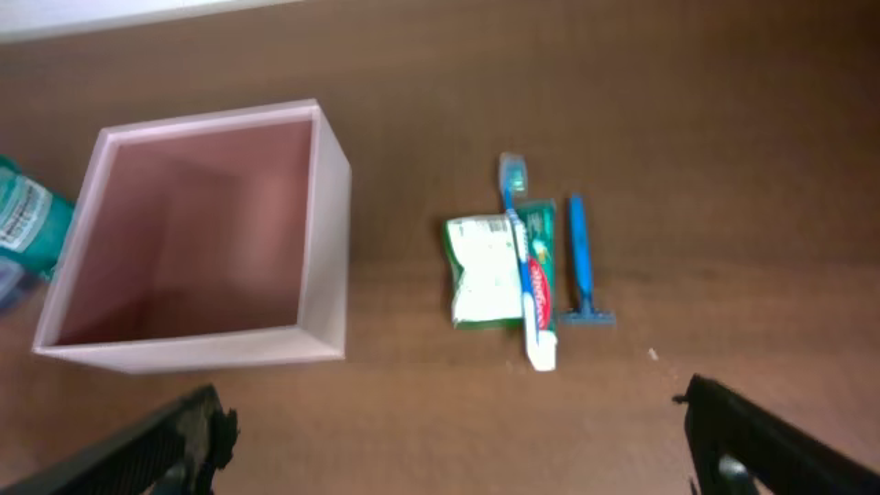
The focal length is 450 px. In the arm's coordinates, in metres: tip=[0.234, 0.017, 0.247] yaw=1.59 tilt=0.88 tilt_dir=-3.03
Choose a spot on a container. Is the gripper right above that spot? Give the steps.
Container: at (200, 282)
Spot straight below the gripper: (477, 446)
Error right in the image ≈ -0.252 m
Error up in the image ≈ 0.138 m
Image right, in the arm's axes = (cos(yaw), sin(yaw)) = (cos(1.59), sin(1.59)) = (-0.019, 1.000)
Image up, in the arm's axes = (-sin(yaw), cos(yaw)) = (-1.000, -0.019)
Move = error right * image right + error up * image up = -0.252 * (-0.019, 1.000) + 0.138 * (-1.000, -0.019) = (-0.133, -0.255) m
Goal = tip + move = (0.234, 0.017) + (-0.133, -0.255) = (0.101, -0.238) m
Length of the move = sqrt((-0.133)^2 + (-0.255)^2) = 0.288 m
Lined up (within 0.02 m)? 0.288 >= 0.02, so no
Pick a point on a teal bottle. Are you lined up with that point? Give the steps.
Teal bottle: at (35, 212)
Spot straight below the gripper: (477, 446)
Error right in the image ≈ -0.365 m
Error up in the image ≈ 0.176 m
Image right, in the arm's axes = (cos(yaw), sin(yaw)) = (cos(1.59), sin(1.59)) = (-0.019, 1.000)
Image up, in the arm's axes = (-sin(yaw), cos(yaw)) = (-1.000, -0.019)
Move = error right * image right + error up * image up = -0.365 * (-0.019, 1.000) + 0.176 * (-1.000, -0.019) = (-0.169, -0.368) m
Goal = tip + move = (0.234, 0.017) + (-0.169, -0.368) = (0.065, -0.351) m
Length of the move = sqrt((-0.169)^2 + (-0.368)^2) = 0.405 m
Lined up (within 0.02 m)? 0.405 >= 0.02, so no
